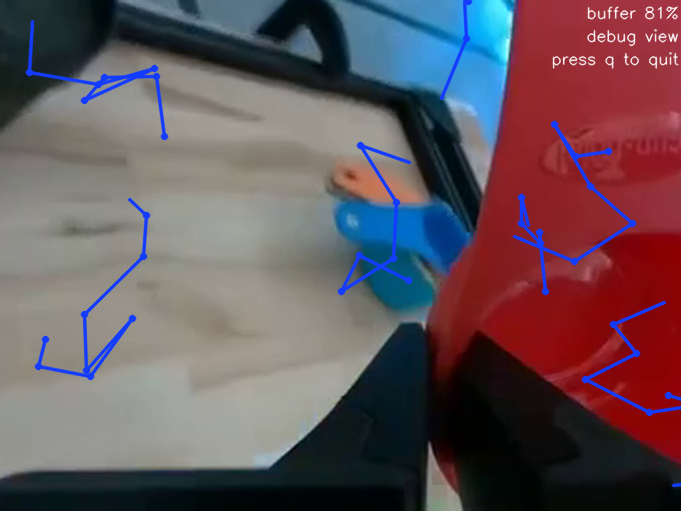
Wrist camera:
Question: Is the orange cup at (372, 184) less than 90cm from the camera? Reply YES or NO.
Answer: YES

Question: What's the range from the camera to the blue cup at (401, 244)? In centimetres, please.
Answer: 44.1cm

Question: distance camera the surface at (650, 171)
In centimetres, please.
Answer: 9.4cm

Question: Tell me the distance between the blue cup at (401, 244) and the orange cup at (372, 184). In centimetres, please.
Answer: 6.0cm

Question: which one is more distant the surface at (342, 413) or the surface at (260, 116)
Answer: The surface at (260, 116)

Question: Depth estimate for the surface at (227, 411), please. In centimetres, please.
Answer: 36.1cm

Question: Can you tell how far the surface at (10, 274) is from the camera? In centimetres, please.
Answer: 31.1cm

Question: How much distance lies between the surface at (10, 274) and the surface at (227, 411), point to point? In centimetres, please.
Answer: 13.8cm

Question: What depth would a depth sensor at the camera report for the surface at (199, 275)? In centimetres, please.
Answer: 39.1cm

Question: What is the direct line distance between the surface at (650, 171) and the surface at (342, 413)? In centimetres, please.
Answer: 6.4cm

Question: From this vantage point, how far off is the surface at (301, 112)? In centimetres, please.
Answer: 54.6cm

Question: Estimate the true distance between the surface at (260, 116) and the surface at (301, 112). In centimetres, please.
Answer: 5.5cm

